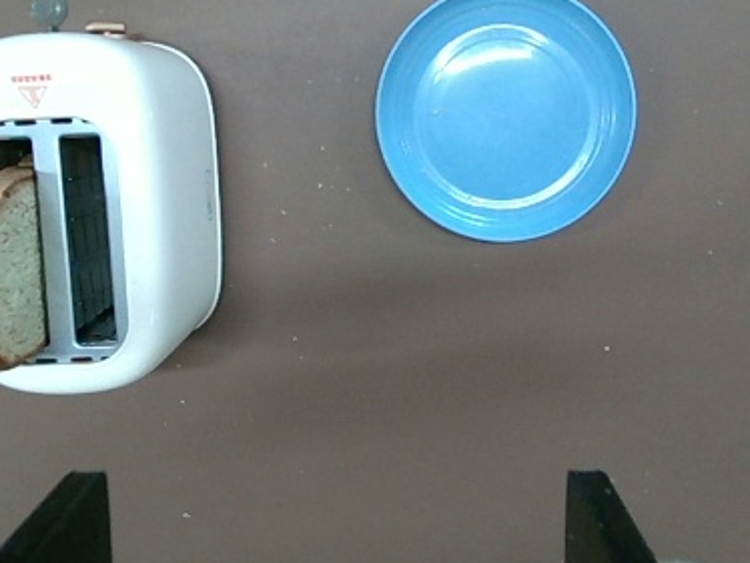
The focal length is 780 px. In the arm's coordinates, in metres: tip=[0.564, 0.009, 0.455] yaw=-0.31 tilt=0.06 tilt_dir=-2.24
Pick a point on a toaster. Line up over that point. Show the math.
Toaster: at (109, 111)
Going straight down, the gripper lands at: (388, 192)
Offset right in the picture ≈ -0.159 m
Offset up in the picture ≈ 0.074 m
Picture right, in the arm's axes = (cos(yaw), sin(yaw)) = (cos(-0.31), sin(-0.31)) = (0.952, -0.305)
Picture up, in the arm's axes = (-sin(yaw), cos(yaw)) = (0.305, 0.952)
Move = offset right × picture right + offset up × picture up = -0.159 × (0.952, -0.305) + 0.074 × (0.305, 0.952) = (-0.129, 0.119) m
Goal = tip + move = (0.564, 0.009) + (-0.129, 0.119) = (0.435, 0.128) m
Distance to move = √((-0.129)² + 0.119²) = 0.176 m
Lined up to begin with (within 0.02 m)? 0.176 ≥ 0.02, so no
